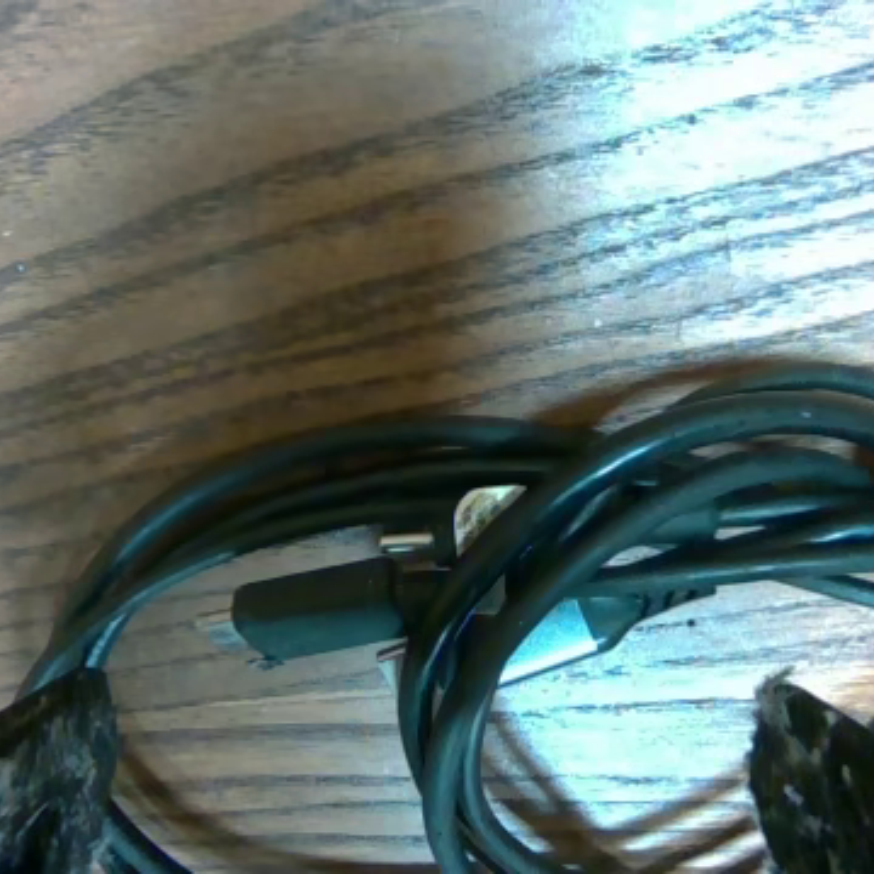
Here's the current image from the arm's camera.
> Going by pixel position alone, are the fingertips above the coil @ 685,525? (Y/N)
N.
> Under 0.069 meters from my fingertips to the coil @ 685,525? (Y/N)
Y.
